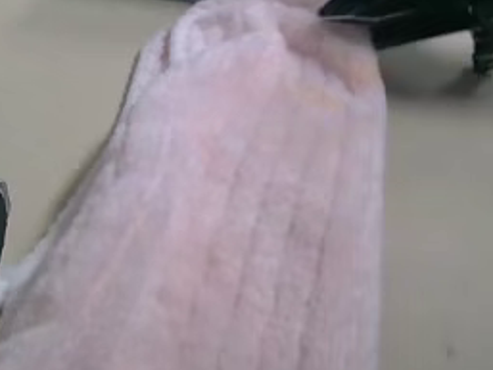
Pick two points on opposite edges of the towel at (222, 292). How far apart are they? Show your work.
True size ~ 11.6 cm
Edge pixels: (11, 287), (379, 297)
Apparent size = sqrt((379 - 11)**2 + (297 - 287)**2) = 368 px
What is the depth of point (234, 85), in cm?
34.6
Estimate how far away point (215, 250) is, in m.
0.256
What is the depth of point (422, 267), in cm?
26.6
